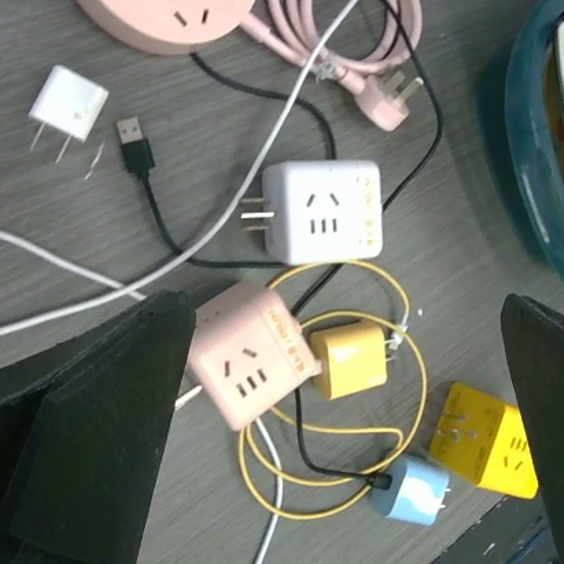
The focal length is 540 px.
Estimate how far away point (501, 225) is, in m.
0.437
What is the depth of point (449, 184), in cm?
41.0
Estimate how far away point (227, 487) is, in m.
0.338
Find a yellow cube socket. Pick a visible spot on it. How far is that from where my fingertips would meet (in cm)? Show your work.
Where the fingertips would meet: pixel (346, 303), depth: about 14.9 cm
Yellow cube socket: pixel (480, 439), depth: about 37.6 cm
Forward = object depth - fingertip depth = 37.6 - 14.9 = 22.7 cm
Right of the fingertips: about 8.9 cm
Down from the fingertips: about 12.4 cm
Distance = sqrt(forward^2 + right^2 + down^2) = sqrt(22.7^2 + 8.9^2 + 12.4^2) = 27.4 cm
